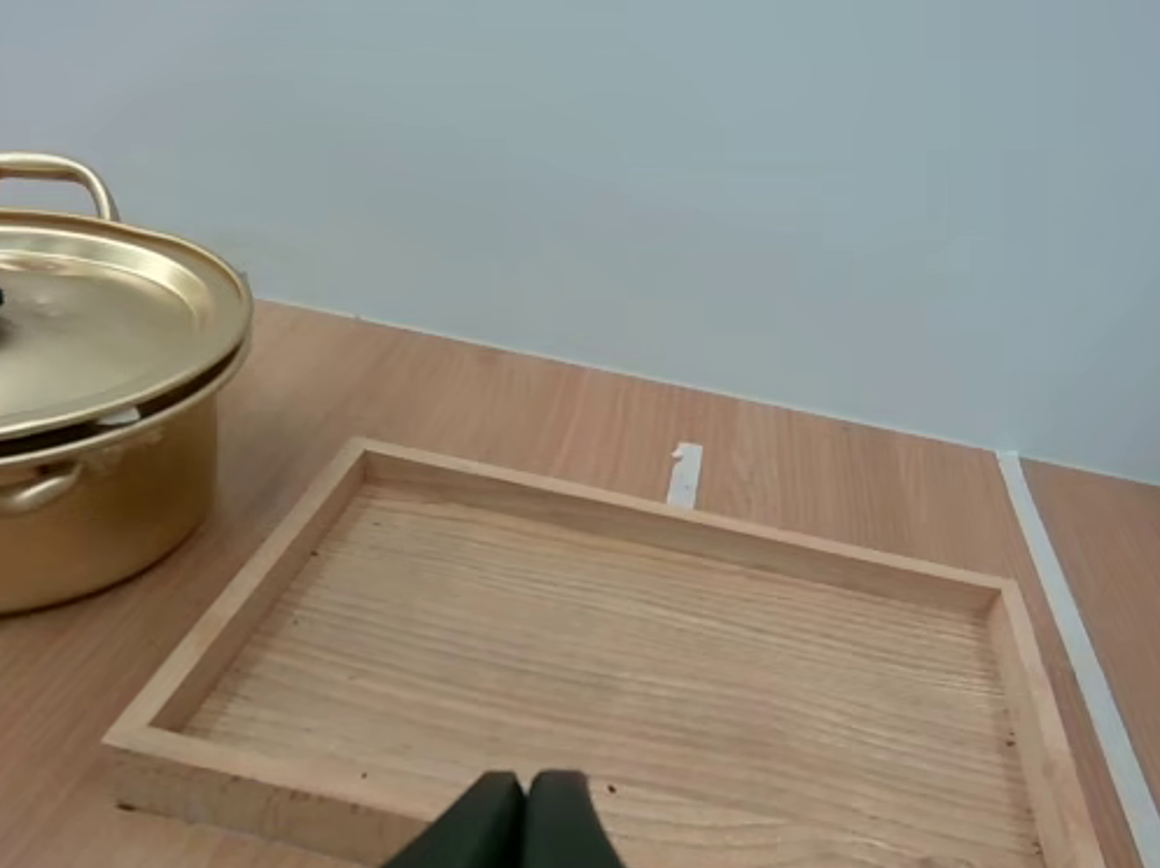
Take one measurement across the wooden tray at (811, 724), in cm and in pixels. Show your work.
Real size ≈ 25.9 cm
Opposite edges: (204, 617), (1086, 813)
Apparent size = √((1086 − 204)² + (813 − 617)²) = 904 px
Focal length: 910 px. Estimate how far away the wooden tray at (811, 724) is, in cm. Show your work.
Depth = focal length × real size / apparent size = 910 × 25.9 / 904 = 26.1 cm
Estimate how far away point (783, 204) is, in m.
0.415
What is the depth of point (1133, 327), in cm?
42.7
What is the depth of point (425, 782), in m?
0.246
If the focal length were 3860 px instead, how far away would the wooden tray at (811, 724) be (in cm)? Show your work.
Depth = focal length × real size / apparent size = 3860 × 25.9 / 904 = 110.6 cm
